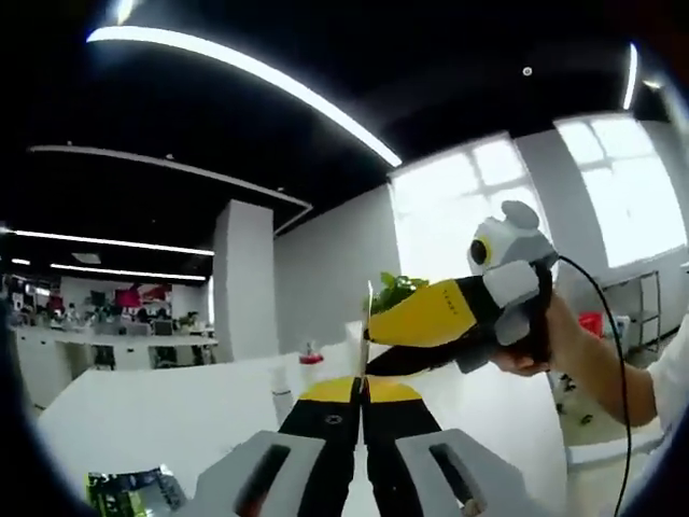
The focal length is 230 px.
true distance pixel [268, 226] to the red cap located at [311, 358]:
2.97 metres
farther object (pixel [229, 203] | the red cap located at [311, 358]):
pixel [229, 203]
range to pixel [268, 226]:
3.01 metres
